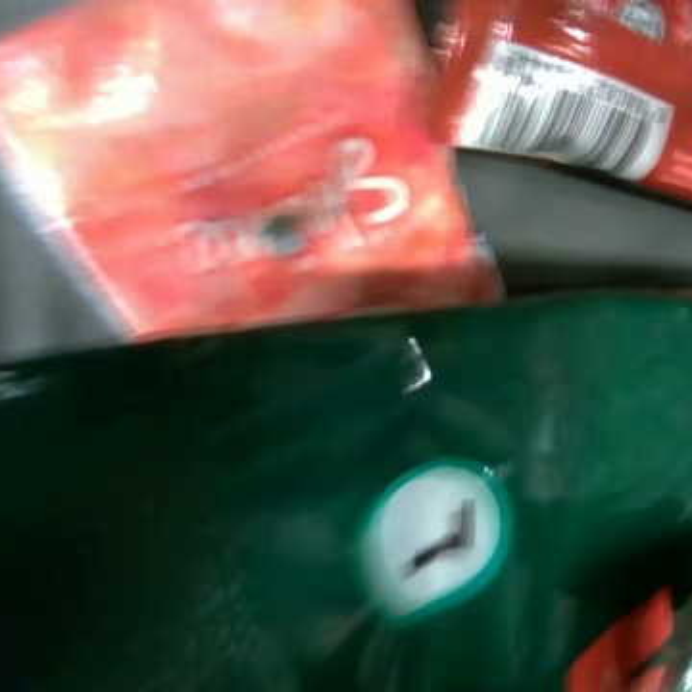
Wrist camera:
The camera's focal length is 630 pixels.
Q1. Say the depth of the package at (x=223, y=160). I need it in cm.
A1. 7.9 centimeters

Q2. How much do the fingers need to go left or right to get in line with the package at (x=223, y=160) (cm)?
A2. 2.0 centimeters left

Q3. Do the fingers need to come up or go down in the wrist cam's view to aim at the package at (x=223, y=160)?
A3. Up

